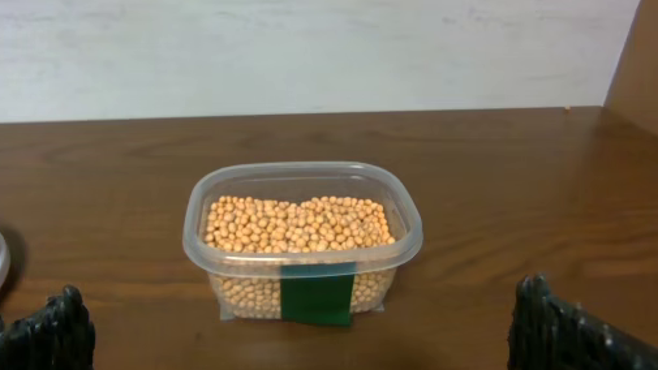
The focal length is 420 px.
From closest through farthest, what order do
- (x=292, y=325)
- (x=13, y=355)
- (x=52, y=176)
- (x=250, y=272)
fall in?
(x=13, y=355), (x=250, y=272), (x=292, y=325), (x=52, y=176)

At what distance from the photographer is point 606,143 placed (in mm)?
566

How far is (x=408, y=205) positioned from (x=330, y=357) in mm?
118

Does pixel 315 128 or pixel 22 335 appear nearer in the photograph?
pixel 22 335

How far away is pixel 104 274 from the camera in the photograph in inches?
12.96

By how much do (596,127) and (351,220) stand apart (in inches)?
18.28

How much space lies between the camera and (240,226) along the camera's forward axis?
11.80 inches

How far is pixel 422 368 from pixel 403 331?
0.029 meters

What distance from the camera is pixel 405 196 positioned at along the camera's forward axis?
32.0cm

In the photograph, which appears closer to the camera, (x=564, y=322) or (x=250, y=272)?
(x=564, y=322)

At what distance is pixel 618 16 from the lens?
0.614 meters

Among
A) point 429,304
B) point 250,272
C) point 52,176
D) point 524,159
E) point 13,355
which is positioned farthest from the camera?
point 524,159

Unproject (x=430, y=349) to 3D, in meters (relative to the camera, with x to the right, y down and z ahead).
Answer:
(0.067, 0.110, 0.289)

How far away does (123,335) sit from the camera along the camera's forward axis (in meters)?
0.282

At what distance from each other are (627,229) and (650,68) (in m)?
0.318

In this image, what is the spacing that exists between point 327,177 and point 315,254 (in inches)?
3.95

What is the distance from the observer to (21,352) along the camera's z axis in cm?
7.2

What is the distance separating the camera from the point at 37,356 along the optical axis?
7.5 centimetres

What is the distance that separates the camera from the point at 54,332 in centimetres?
8.0

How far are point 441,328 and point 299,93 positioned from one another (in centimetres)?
39.4

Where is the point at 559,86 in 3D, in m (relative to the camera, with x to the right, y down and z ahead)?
(0.342, -0.147, 0.658)

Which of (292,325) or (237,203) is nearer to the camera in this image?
(292,325)

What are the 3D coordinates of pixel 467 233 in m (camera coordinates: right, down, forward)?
(0.124, 0.044, 0.396)
